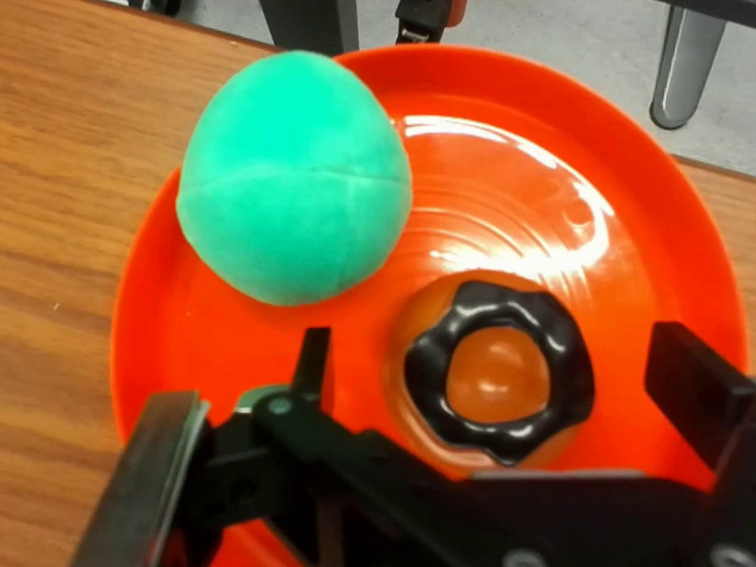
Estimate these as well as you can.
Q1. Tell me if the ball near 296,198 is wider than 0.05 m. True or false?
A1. true

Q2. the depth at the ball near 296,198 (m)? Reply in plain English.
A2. The ball near 296,198 appears at a camera distance of 0.142 m.

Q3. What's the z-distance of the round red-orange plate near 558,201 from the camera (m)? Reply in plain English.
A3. The distance between the lens and the round red-orange plate near 558,201 is 0.199 m.

